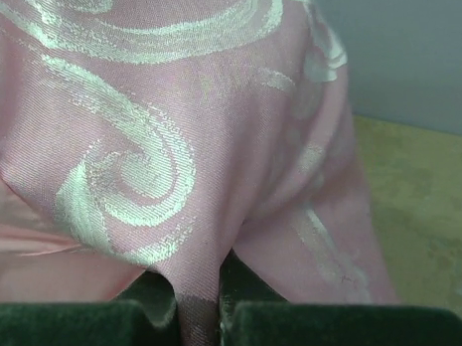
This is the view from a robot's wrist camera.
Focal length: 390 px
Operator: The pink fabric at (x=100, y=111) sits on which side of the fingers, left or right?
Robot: For the pink fabric at (x=100, y=111), it's left.
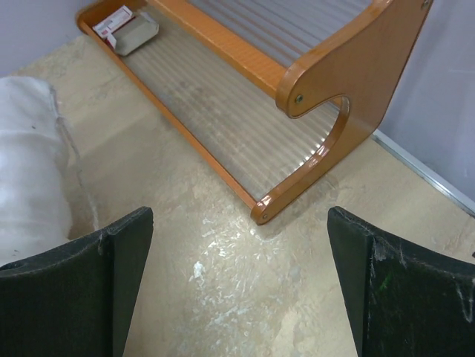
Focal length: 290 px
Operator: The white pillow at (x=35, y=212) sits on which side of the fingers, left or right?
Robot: For the white pillow at (x=35, y=212), it's left.
